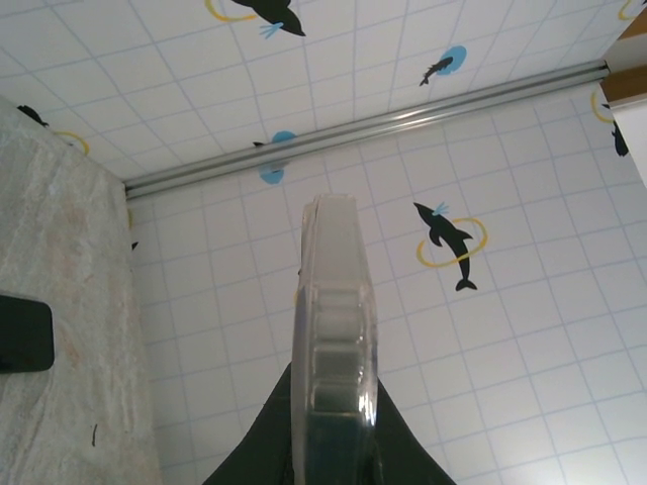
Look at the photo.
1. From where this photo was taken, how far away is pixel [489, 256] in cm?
72.1
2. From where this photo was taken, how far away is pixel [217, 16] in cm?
46.1
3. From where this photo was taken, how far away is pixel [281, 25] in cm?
49.9
